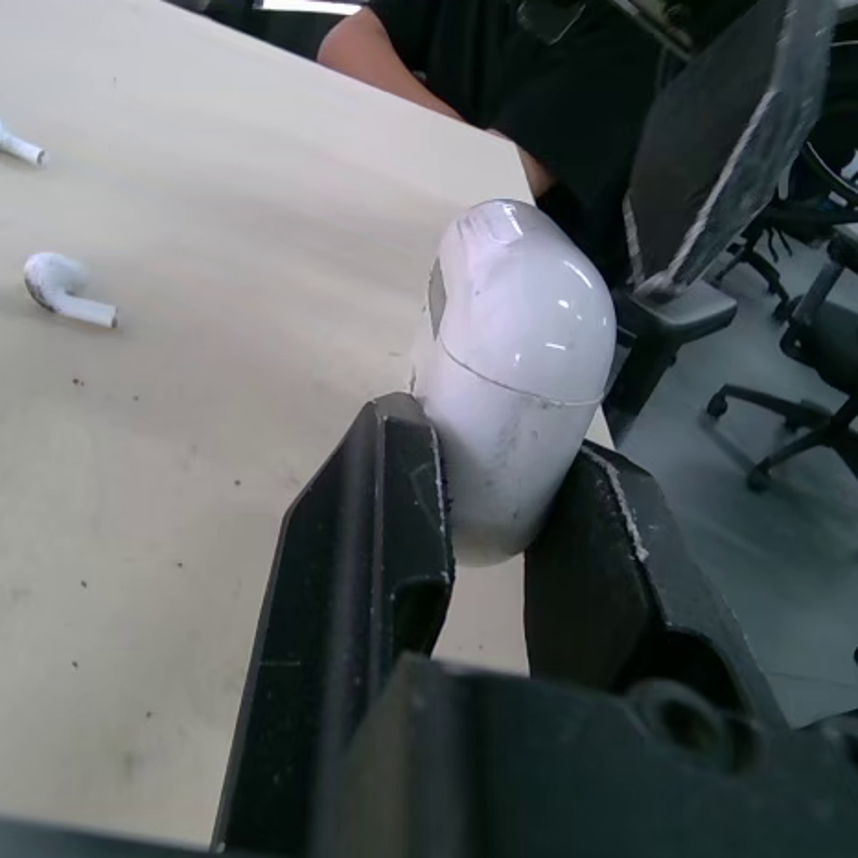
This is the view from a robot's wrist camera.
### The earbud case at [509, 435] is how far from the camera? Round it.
Around 8 cm

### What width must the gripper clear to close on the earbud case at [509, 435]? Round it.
Around 2 cm

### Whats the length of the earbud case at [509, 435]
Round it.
Around 4 cm

